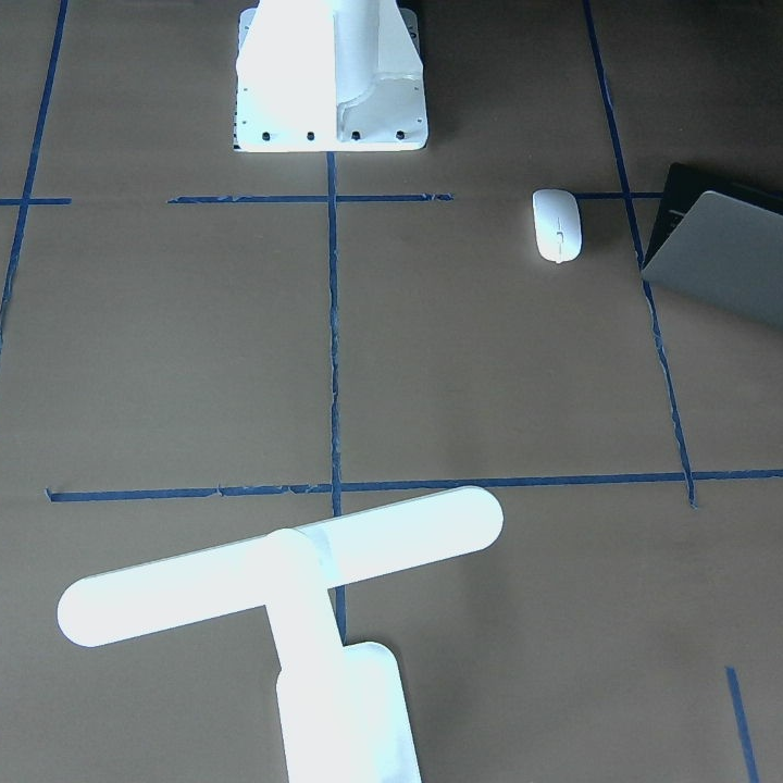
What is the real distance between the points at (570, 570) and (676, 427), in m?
0.222
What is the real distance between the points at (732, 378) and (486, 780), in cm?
54.6
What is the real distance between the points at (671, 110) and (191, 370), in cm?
77.5
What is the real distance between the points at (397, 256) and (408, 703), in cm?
53.3
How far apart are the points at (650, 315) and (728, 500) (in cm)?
24.5
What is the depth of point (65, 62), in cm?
107.5
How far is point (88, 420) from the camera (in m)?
0.853
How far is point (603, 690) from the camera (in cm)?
75.8
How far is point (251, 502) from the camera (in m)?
0.821
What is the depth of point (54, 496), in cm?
81.7
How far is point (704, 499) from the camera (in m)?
0.849
